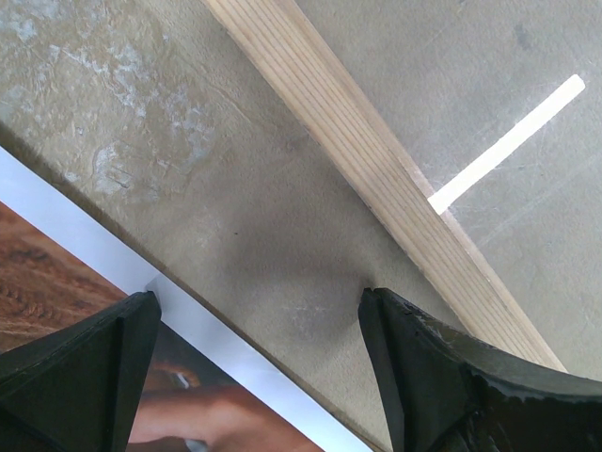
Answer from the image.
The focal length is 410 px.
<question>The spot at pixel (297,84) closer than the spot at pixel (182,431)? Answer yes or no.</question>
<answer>yes</answer>
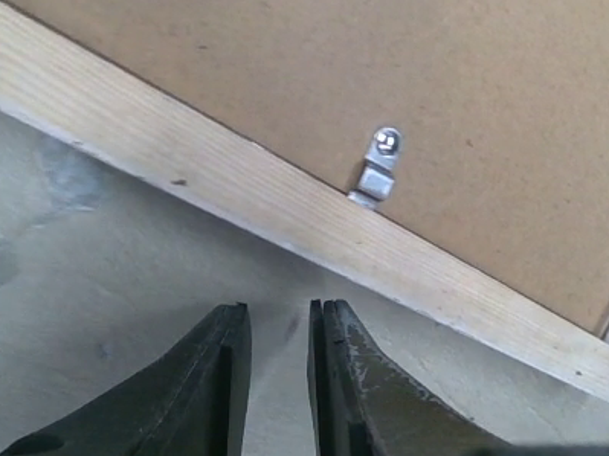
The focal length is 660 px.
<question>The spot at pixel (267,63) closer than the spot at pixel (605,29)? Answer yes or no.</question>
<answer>yes</answer>
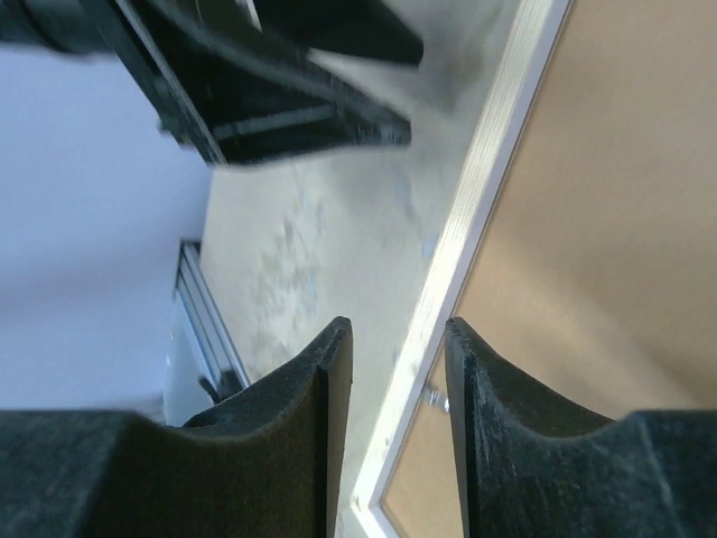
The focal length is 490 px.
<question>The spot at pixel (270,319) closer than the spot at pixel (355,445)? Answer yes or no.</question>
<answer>no</answer>
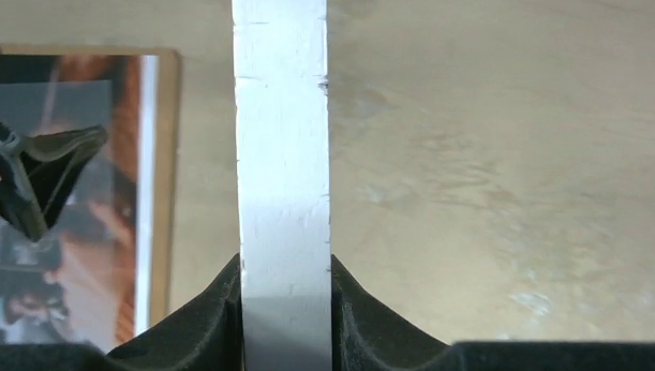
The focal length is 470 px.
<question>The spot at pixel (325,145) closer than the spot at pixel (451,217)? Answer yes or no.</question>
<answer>yes</answer>
